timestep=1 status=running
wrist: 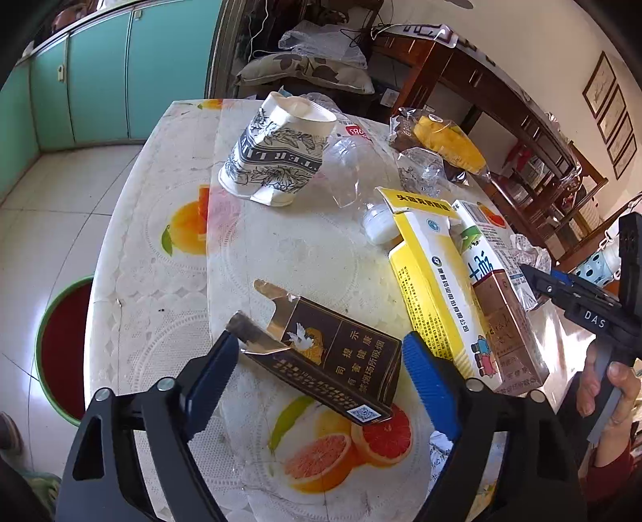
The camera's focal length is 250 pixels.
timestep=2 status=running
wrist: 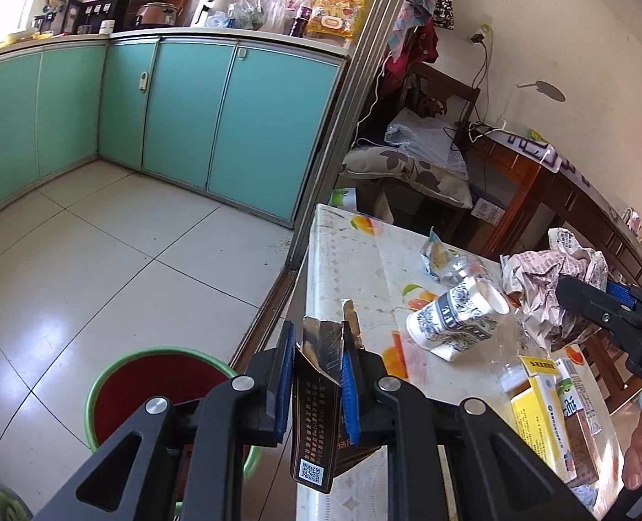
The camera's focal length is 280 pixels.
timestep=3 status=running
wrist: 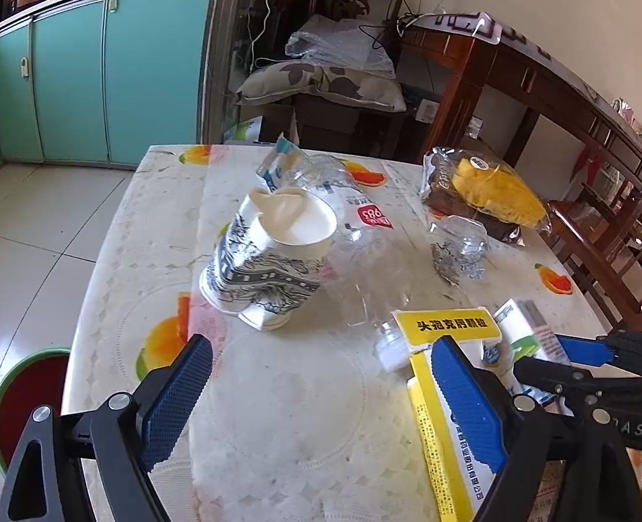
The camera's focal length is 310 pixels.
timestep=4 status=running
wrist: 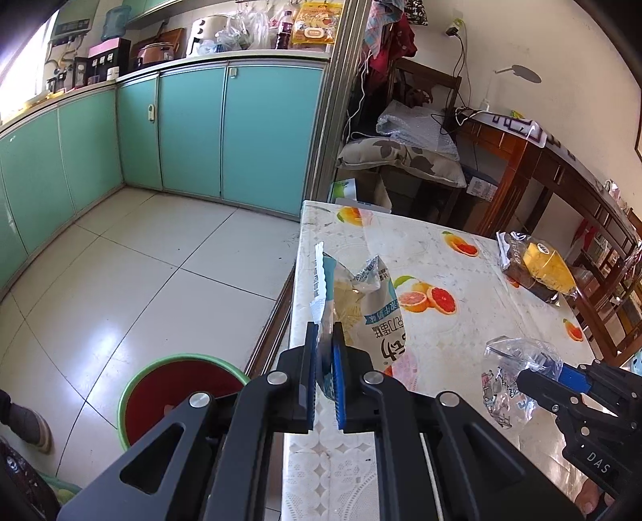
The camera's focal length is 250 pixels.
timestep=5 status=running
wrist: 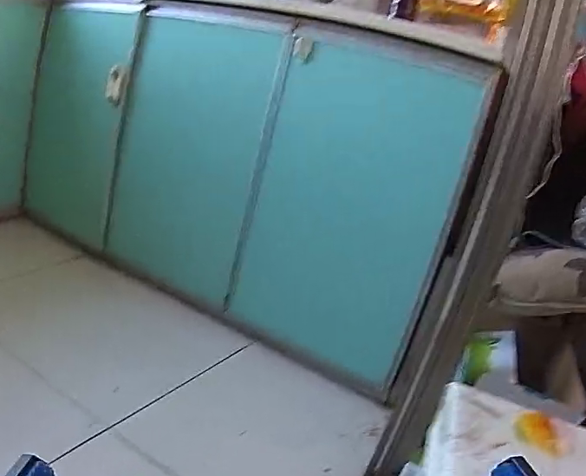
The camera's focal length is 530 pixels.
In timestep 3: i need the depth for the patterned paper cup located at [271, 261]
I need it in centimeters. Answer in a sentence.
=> That's 15.0 centimetres.
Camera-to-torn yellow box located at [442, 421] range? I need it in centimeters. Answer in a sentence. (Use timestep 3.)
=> The depth is 11.9 centimetres.
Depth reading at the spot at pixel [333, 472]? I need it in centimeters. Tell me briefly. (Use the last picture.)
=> 86.9 centimetres from the camera.
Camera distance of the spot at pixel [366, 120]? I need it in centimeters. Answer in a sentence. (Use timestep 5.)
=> I'd say 100.8 centimetres.
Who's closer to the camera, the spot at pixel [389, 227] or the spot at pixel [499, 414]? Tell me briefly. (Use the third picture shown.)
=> Going with the spot at pixel [499, 414].
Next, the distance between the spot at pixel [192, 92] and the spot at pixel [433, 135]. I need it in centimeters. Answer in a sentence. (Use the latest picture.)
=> It's about 55.7 centimetres.
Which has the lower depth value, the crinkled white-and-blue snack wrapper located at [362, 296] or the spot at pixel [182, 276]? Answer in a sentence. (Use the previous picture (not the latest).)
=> The crinkled white-and-blue snack wrapper located at [362, 296] is closest.
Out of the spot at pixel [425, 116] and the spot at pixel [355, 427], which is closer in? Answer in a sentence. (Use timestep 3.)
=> The spot at pixel [355, 427] is closer to the camera.
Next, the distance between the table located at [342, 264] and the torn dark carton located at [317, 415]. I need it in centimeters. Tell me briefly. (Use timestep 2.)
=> Straight line: 23.4 centimetres.
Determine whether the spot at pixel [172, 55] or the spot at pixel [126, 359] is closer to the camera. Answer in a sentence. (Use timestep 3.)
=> The spot at pixel [126, 359] is closer.
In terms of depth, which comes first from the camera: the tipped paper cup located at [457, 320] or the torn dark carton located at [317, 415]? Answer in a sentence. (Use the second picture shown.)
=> That would be the torn dark carton.
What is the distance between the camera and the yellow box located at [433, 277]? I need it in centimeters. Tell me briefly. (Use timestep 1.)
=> 12.2 centimetres, roughly.
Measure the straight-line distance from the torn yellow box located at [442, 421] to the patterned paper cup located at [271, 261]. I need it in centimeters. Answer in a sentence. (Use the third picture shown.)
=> I'd say 11.2 centimetres.
